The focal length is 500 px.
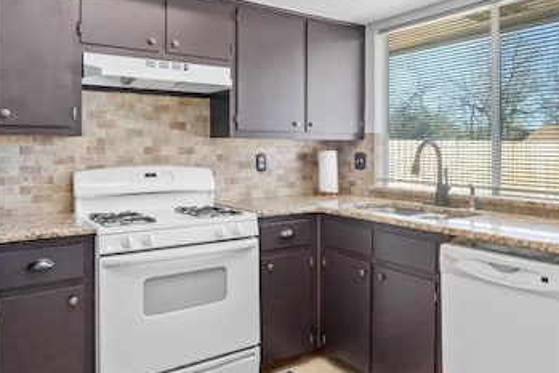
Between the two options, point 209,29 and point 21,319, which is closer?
point 21,319

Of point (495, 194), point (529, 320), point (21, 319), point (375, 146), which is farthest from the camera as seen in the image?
point (375, 146)

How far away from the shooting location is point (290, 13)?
10.7ft

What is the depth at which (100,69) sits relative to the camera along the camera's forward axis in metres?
2.59

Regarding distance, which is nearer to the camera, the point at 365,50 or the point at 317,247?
the point at 317,247

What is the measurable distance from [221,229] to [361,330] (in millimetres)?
957

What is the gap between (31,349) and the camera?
233 centimetres

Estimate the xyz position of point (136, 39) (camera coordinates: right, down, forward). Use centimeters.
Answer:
(-76, -81, 275)

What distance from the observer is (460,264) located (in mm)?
2126

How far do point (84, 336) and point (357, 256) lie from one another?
1.39 m

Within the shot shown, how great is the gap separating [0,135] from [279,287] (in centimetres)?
163

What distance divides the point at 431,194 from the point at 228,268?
1.36 m

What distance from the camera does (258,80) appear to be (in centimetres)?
318

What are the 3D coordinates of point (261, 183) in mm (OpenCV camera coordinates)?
(-111, -31, 3614)

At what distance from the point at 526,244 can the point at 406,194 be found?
4.85 feet

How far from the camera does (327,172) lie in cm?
368

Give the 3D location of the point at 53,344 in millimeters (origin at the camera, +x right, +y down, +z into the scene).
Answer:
(-964, 678, 2372)

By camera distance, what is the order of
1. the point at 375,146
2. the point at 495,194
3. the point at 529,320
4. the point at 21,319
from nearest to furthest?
the point at 529,320 < the point at 21,319 < the point at 495,194 < the point at 375,146

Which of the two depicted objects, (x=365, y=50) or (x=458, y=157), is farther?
(x=365, y=50)

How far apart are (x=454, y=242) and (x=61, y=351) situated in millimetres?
1803

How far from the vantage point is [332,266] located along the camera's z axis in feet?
9.86

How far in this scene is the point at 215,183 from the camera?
3.34 meters

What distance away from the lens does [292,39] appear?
3.30 metres
